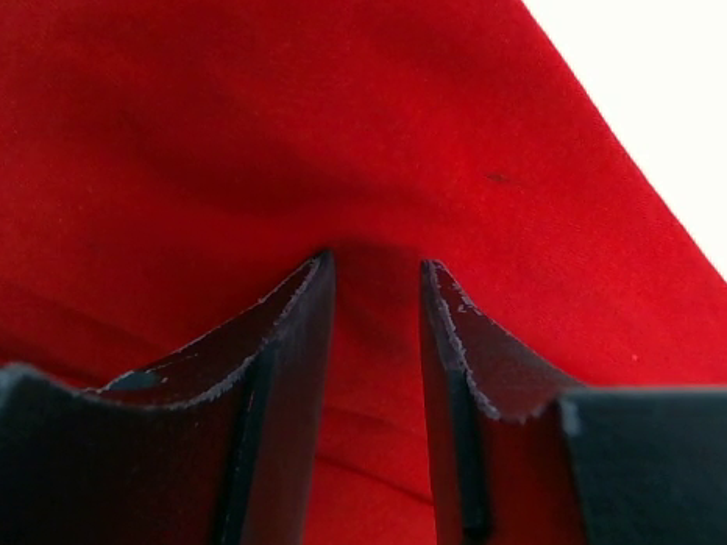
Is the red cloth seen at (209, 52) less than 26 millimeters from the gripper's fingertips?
Nope

